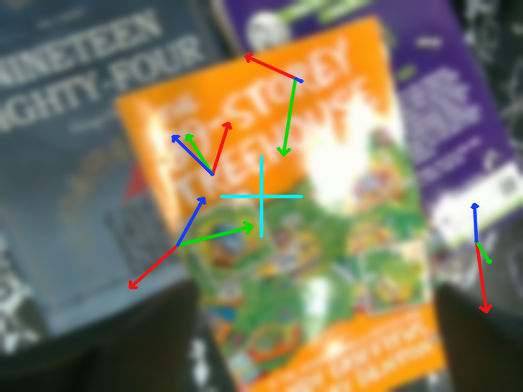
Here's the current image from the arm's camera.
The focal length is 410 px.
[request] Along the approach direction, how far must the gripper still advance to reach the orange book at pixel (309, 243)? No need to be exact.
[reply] 0.05 metres
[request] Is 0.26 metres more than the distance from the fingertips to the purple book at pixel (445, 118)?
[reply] yes
